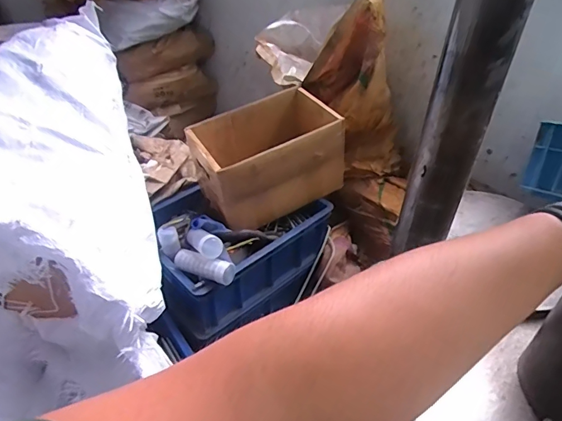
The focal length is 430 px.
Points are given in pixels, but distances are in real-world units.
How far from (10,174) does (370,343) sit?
672 millimetres

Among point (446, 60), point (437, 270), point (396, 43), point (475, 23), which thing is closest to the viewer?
point (437, 270)

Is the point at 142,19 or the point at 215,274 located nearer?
the point at 215,274

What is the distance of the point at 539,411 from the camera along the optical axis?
1.600 ft

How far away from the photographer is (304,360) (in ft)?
0.69

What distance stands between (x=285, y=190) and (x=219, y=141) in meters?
0.22

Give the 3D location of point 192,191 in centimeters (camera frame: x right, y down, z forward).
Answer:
(-22.6, -5.0, 109.7)

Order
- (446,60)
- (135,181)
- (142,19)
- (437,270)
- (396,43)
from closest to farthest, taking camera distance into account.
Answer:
1. (437,270)
2. (446,60)
3. (135,181)
4. (396,43)
5. (142,19)

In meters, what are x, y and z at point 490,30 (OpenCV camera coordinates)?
(0.185, -0.159, 0.369)

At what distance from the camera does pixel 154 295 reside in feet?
2.20

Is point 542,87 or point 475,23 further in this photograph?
point 542,87

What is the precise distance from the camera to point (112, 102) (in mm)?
968

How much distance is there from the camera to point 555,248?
287 millimetres

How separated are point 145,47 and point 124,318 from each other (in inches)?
46.29

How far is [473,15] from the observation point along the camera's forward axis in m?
0.38

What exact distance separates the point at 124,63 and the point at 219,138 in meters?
0.66

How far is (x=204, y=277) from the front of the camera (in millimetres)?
835

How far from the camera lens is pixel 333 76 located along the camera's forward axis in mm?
1072

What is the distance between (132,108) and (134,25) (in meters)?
0.28

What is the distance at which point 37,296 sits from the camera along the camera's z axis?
0.75 meters

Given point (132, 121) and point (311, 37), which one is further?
point (132, 121)

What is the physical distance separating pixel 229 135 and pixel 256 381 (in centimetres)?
89.1

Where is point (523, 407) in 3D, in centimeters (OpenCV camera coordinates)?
(28.7, 23.3, 50.4)
